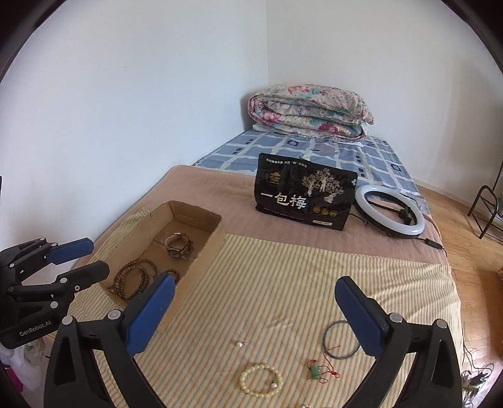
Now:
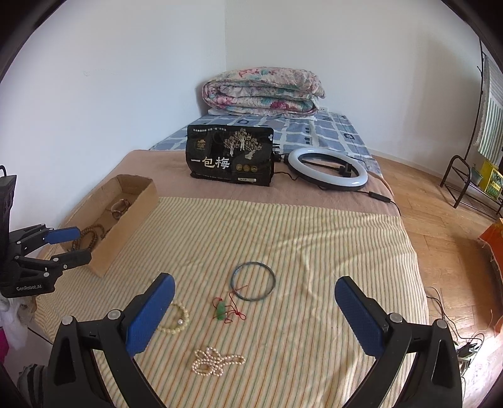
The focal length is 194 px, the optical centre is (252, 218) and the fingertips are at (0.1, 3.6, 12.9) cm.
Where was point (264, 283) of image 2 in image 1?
[353, 341]
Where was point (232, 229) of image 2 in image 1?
[318, 283]
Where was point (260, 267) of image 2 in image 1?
[348, 325]
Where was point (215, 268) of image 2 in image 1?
[305, 328]
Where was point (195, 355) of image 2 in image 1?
out of view
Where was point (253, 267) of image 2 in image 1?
[342, 326]
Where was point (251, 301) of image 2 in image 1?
[342, 359]
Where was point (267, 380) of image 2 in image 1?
out of view
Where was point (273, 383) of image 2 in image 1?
out of view
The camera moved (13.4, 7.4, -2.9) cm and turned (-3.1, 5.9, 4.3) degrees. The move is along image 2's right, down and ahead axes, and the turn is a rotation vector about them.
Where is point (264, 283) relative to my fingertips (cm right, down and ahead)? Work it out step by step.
Same point in image 1: (353, 341)
Lens distortion: too large to triangulate
Depth by eye ≈ 29.4 cm
Right of the camera ≈ 1.9 cm
Down from the camera ≈ 10.2 cm
Offset = (right, down, depth) - fingertips = (1.9, 10.2, 29.4) - (0.1, 3.6, 12.9) = (1.8, 6.6, 16.5) cm
Between the fingers? no
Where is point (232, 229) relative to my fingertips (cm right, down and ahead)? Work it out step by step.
Same point in image 1: (318, 283)
Lens distortion: too large to triangulate
Depth by eye ≈ 37.8 cm
Right of the camera = (x - centre x) · depth / focal length = (232 - 252) · 37.8 / 194 = -3.9 cm
Down from the camera = (y - centre y) · depth / focal length = (229 - 218) · 37.8 / 194 = 2.1 cm
Offset = (right, down, depth) - fingertips = (-3.9, 2.1, 37.8) - (0.1, 3.6, 12.9) = (-4.0, -1.5, 24.9) cm
Between the fingers? no
